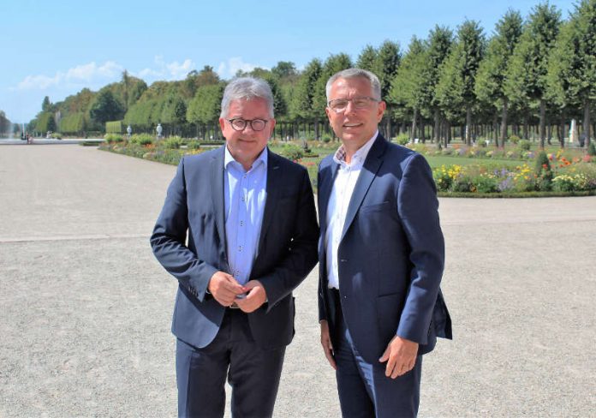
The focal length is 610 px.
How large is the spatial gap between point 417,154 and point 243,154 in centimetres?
67

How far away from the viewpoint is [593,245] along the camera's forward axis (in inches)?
334

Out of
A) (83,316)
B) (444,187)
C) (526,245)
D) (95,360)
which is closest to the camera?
(95,360)

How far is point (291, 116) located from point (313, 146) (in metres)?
18.2

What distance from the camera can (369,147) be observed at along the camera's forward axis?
2.30m

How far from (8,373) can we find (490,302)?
4.07m

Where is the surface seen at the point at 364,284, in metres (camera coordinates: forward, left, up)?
(2.23, -0.24, -0.28)

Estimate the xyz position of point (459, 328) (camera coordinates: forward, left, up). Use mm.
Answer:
(4973, -1317, -975)

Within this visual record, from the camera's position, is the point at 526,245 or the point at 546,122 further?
the point at 546,122

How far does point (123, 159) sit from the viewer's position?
31812 millimetres

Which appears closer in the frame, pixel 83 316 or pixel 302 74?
pixel 83 316

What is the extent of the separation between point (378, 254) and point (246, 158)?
644 millimetres

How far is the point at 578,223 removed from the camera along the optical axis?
10453mm

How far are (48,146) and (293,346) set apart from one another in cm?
5392

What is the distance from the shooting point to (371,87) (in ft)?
7.47

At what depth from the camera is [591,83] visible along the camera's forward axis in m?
29.7

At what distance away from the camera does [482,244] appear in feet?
28.0

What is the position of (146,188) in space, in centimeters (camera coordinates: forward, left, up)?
(1642, 407, 54)

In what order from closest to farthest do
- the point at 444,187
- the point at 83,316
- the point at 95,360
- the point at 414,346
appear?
the point at 414,346
the point at 95,360
the point at 83,316
the point at 444,187

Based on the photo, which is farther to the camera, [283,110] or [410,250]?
[283,110]

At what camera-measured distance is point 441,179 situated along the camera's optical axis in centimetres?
1525

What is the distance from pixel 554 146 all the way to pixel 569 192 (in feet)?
105

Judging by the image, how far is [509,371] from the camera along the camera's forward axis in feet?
13.2
